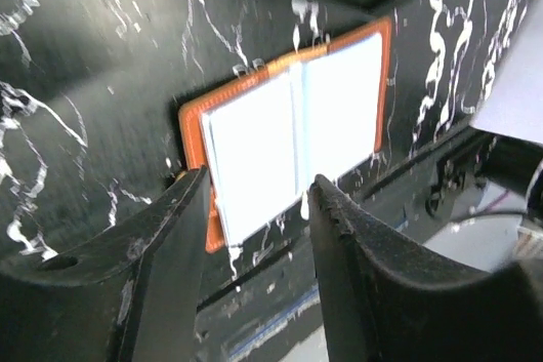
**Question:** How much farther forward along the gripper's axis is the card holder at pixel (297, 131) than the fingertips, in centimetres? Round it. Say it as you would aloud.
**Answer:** eight centimetres

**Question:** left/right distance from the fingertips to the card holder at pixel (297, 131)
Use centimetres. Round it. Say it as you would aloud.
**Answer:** right by two centimetres

